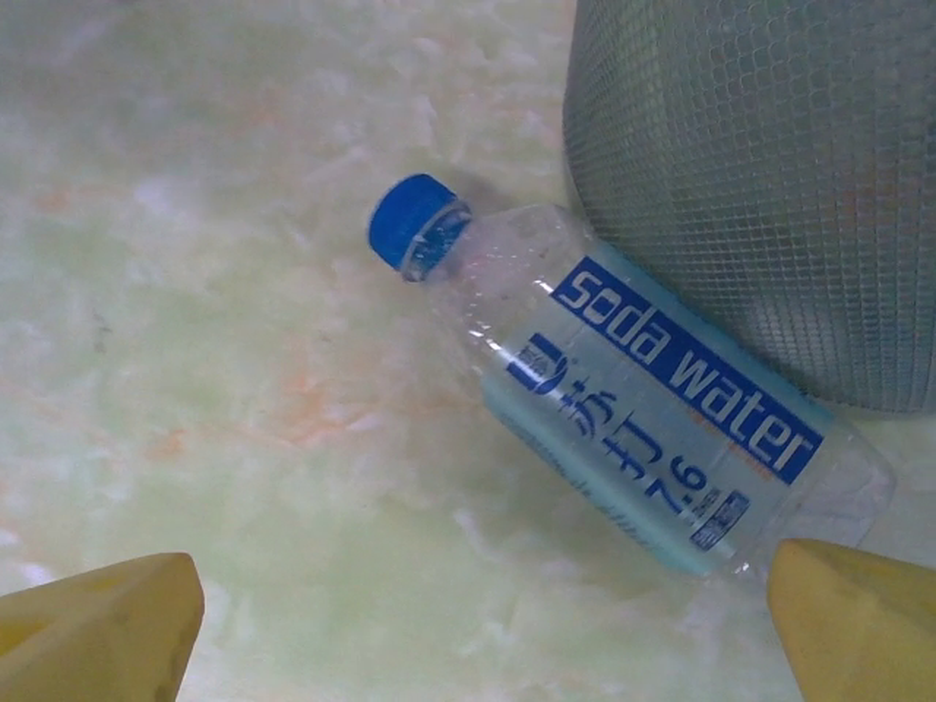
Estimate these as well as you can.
**Question:** In which direction and by how much should the end effector translate sideways to align with the bin @ column 761, row 176?
**Answer:** 5.9 centimeters right.

**Question:** Question for the scene: gripper goes 11 centimeters ahead in its facing direction — is the bin @ column 761, row 176 still beyond it?
**Answer:** No.

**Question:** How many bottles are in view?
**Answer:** Just one

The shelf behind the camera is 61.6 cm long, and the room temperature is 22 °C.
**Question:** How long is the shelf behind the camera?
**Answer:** The shelf behind the camera is 61.6 cm long.

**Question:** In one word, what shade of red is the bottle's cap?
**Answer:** Blue

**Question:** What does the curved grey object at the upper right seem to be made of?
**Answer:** Metal mesh

**Question:** In the camera on the hand, the bin @ column 761, row 176 is how much up or down from the gripper center line?
**Answer:** 5.6 centimeters up.

